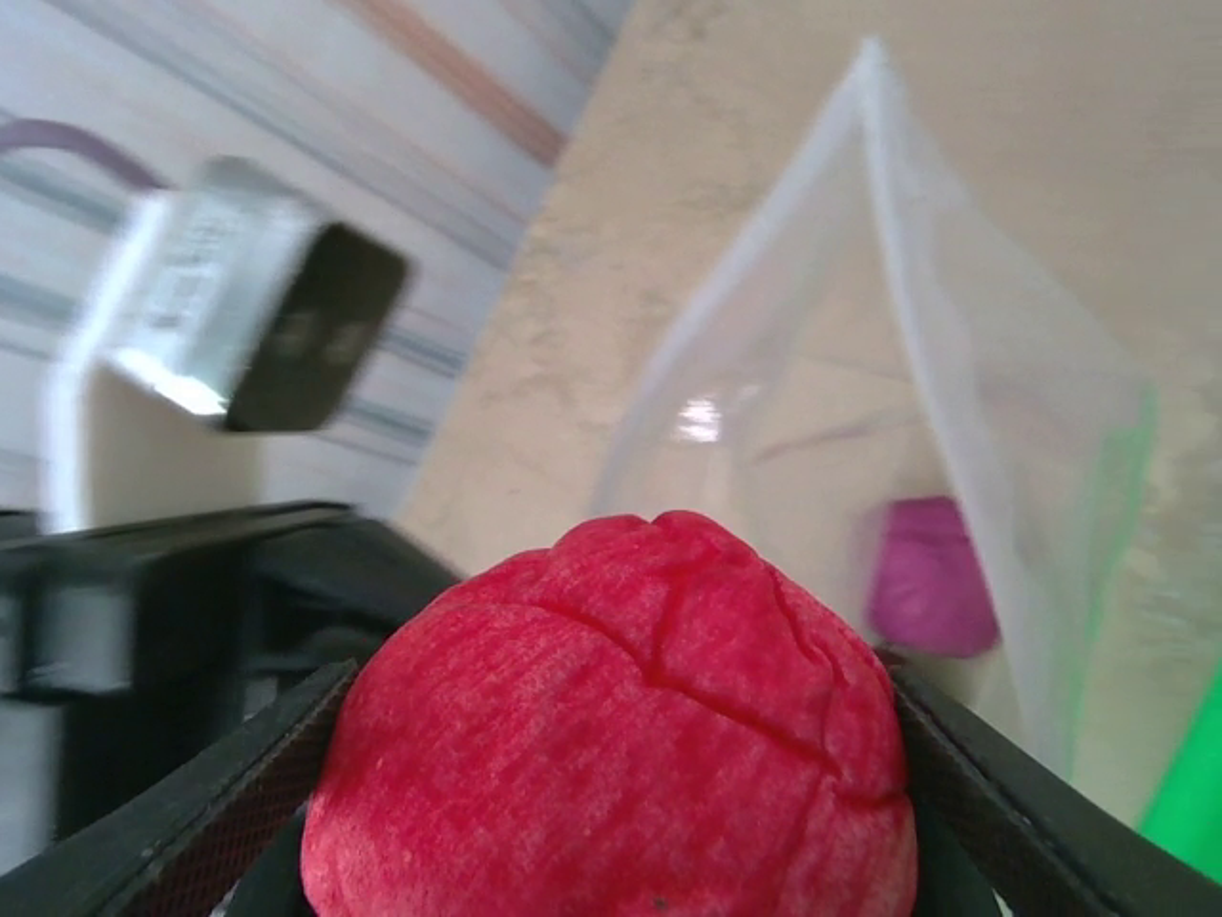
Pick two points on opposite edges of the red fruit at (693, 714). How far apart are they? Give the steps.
Physical size ≈ 6.7 cm
Edges: (338, 714), (896, 714)
Size in the image = 896 - 338 = 558 px
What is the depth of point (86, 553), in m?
0.111
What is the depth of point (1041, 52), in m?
0.409
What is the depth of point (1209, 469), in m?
0.322
